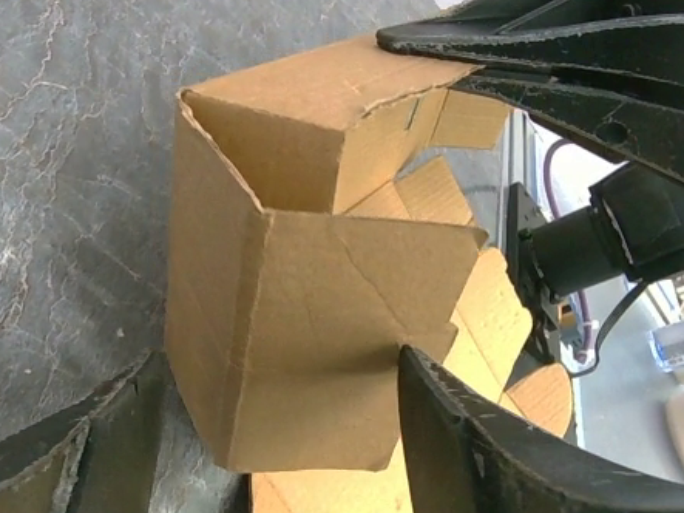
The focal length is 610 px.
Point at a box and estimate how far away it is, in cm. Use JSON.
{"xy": [315, 261], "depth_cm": 12.8}
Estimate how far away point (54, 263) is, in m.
0.188
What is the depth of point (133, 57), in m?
0.250
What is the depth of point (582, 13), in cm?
20.6
